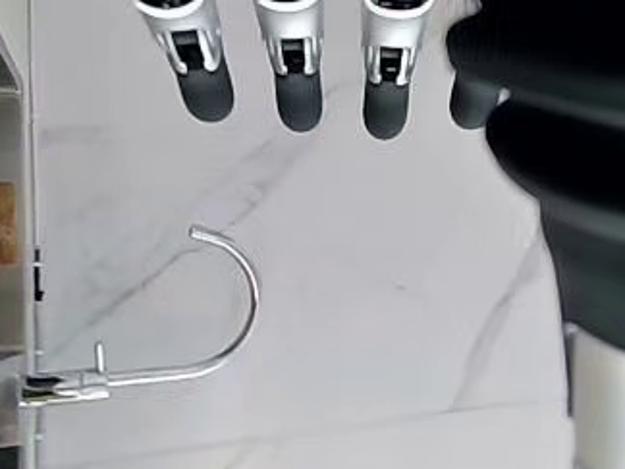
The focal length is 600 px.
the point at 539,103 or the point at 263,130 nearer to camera point at 539,103
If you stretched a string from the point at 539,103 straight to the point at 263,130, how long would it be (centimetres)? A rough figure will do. 99
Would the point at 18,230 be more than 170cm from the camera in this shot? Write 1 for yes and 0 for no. 0
